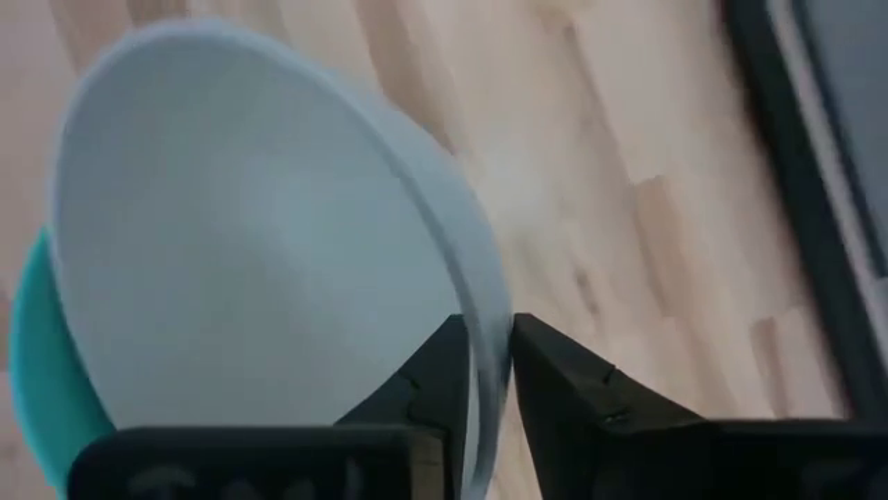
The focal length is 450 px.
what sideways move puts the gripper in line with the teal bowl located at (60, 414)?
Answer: 0.157 meters to the left
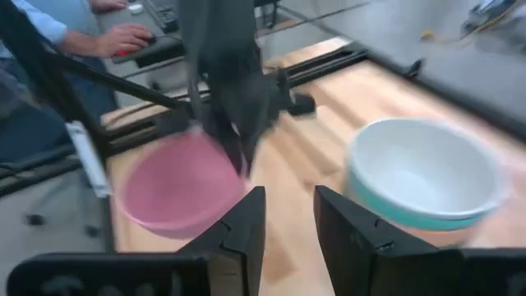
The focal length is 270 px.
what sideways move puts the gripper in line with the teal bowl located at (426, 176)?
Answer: 0.194 meters to the right
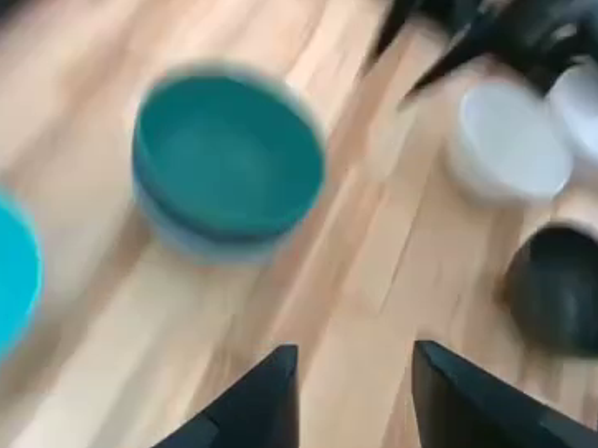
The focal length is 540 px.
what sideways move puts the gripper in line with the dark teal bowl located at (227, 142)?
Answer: 0.077 meters to the left
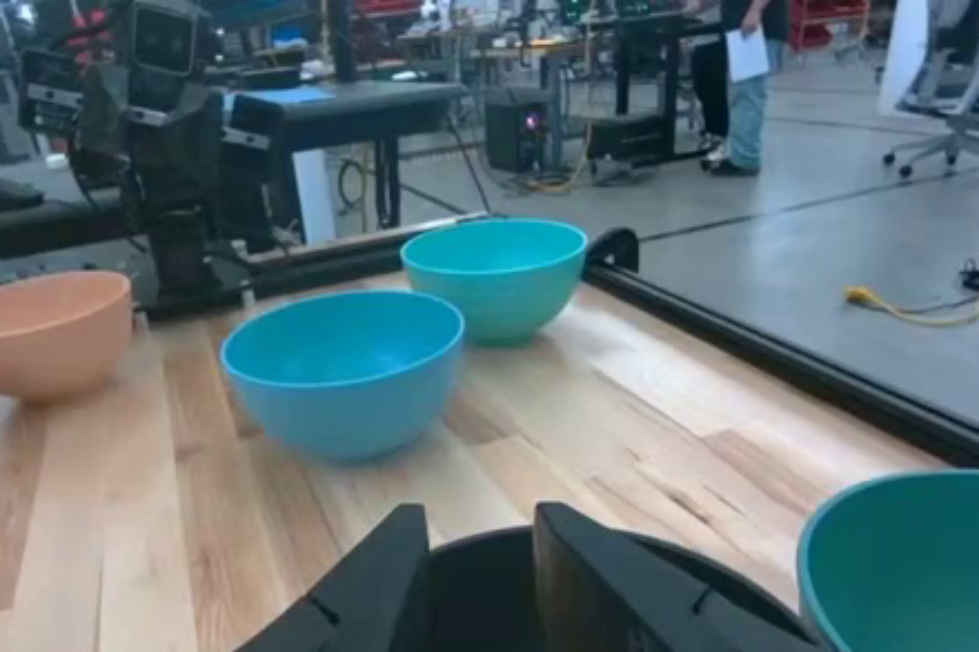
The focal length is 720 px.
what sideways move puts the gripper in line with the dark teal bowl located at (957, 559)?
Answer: 0.200 meters to the right
